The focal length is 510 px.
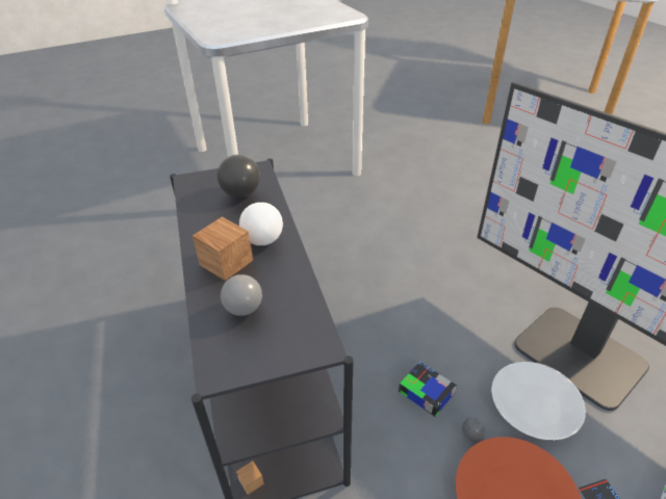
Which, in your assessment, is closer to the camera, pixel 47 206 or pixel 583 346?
pixel 583 346

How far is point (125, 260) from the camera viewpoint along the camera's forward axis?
1.288 metres

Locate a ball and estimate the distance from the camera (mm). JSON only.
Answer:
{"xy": [261, 222], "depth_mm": 760}

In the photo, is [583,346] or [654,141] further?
[583,346]

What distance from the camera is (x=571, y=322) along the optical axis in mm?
1101

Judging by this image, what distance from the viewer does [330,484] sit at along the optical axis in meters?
0.843

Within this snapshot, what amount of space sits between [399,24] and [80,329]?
2282mm

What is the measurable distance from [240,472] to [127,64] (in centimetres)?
205.6

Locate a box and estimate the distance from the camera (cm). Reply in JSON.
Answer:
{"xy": [427, 388], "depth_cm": 95.9}

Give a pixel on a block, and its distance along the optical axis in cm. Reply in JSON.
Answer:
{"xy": [223, 247], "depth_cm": 71.4}

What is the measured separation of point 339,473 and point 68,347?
0.636 metres

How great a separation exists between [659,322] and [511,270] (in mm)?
396

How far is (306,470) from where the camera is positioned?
2.830 ft

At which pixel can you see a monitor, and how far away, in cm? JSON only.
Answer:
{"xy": [583, 233], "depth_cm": 91.0}

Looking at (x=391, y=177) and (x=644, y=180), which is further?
(x=391, y=177)

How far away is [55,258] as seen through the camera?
4.258ft

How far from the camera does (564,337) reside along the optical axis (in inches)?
42.15

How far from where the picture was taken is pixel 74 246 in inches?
52.42

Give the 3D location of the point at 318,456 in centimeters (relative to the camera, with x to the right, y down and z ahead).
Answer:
(-2.4, 35.9, 88.1)

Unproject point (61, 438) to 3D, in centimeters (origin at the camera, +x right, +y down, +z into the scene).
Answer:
(-49.0, 34.2, 92.1)

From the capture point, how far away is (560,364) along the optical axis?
3.342ft
